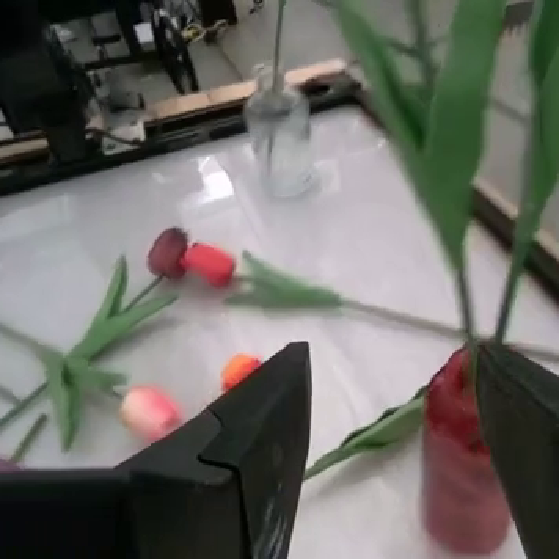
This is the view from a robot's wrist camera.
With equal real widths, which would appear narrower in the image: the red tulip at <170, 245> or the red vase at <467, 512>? the red tulip
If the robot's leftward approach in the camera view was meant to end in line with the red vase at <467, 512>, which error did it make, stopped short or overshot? overshot
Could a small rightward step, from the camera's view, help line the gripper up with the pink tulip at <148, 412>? no
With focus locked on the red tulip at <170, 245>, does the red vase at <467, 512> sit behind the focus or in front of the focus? in front of the focus
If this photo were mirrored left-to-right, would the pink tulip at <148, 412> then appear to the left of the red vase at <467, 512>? no
